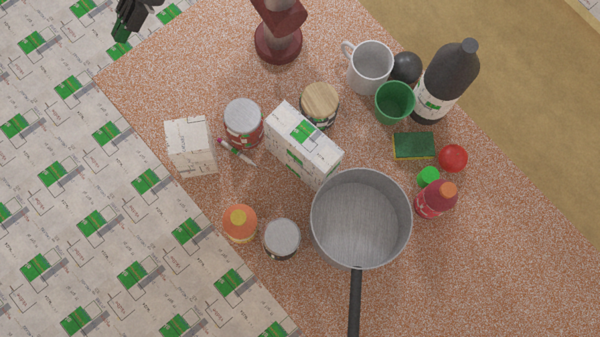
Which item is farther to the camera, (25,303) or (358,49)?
(25,303)

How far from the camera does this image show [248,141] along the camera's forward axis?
122.5 centimetres

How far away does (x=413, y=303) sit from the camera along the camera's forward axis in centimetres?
122.4

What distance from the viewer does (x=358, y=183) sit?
127.8cm

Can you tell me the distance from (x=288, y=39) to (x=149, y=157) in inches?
35.67

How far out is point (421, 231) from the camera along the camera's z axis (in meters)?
1.262

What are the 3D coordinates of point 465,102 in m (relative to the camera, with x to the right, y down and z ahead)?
(0.481, -0.191, 1.719)

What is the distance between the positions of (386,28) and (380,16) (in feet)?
0.141

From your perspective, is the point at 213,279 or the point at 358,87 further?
the point at 213,279

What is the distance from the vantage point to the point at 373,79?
1245mm

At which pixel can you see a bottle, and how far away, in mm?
(240, 223), 1109 mm

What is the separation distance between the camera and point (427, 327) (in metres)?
1.214

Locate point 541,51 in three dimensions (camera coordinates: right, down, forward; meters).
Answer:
(0.530, -0.257, 1.302)

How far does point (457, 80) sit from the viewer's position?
1.086m

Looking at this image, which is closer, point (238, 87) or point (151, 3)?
point (151, 3)

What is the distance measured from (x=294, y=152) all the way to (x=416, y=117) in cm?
32.3

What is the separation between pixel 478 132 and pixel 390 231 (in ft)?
1.001

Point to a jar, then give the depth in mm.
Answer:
(244,124), 1180 mm

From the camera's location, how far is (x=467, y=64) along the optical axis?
3.474 ft
